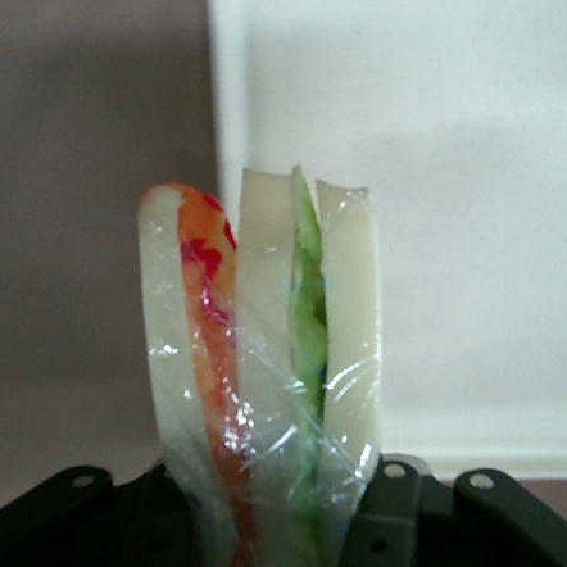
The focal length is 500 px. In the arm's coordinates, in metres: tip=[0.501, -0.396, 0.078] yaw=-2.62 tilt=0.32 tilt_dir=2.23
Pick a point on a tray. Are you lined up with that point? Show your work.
Tray: pixel (504, 149)
Spot straight below the gripper: (304, 306)
Gap right in the image ≈ 0.084 m
Gap up in the image ≈ 0.072 m
Image right, in the arm's axes = (cos(yaw), sin(yaw)) = (cos(-2.62), sin(-2.62)) = (-0.867, -0.498)
Image up, in the arm's axes = (-sin(yaw), cos(yaw)) = (0.498, -0.867)
Move = gap right × image right + gap up × image up = 0.084 × (-0.867, -0.498) + 0.072 × (0.498, -0.867) = (-0.037, -0.104) m
Target = tip + move = (0.501, -0.396) + (-0.037, -0.104) = (0.464, -0.500) m
Length of the move = √((-0.037)² + (-0.104)²) = 0.110 m
Lined up (within 0.02 m)? 0.110 ≥ 0.02, so no
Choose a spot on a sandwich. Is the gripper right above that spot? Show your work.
Sandwich: pixel (266, 366)
Spot straight below the gripper: (304, 306)
Gap right in the image ≈ -0.004 m
Gap up in the image ≈ 0.062 m (measured parallel to the ground, though from here the point appears below the landing spot)
Image right, in the arm's axes = (cos(yaw), sin(yaw)) = (cos(-2.62), sin(-2.62)) = (-0.867, -0.498)
Image up, in the arm's axes = (-sin(yaw), cos(yaw)) = (0.498, -0.867)
Move = gap right × image right + gap up × image up = -0.004 × (-0.867, -0.498) + 0.062 × (0.498, -0.867) = (0.034, -0.052) m
Target = tip + move = (0.501, -0.396) + (0.034, -0.052) = (0.535, -0.448) m
Length of the move = √(0.034² + (-0.052)²) = 0.062 m
Lined up (within 0.02 m)? 0.062 ≥ 0.02, so no
